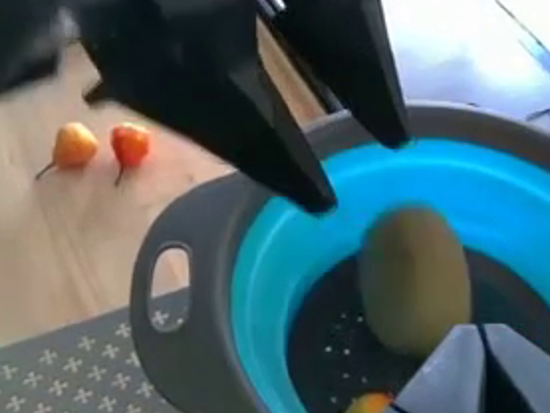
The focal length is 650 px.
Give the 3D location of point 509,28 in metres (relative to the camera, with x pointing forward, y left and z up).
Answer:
(2.257, -0.851, 0.657)

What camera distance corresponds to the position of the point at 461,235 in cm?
32.9

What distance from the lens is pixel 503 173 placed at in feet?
1.008

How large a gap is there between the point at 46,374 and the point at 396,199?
0.174 metres

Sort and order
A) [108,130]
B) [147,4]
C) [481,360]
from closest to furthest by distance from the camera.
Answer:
[481,360] < [147,4] < [108,130]

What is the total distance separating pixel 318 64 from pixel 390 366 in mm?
137

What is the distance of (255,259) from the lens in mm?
269

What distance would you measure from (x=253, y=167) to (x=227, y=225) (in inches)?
1.81

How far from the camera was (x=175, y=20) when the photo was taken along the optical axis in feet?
0.580

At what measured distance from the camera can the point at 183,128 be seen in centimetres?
21.3

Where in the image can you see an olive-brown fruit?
[412,278]

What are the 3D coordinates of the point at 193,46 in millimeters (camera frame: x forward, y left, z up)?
(192, 21, 45)

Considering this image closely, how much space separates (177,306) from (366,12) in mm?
125

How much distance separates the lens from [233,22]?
0.628 feet

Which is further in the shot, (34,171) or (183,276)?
(34,171)

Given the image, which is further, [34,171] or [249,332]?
[34,171]

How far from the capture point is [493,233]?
12.66 inches

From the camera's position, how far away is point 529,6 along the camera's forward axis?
2365mm
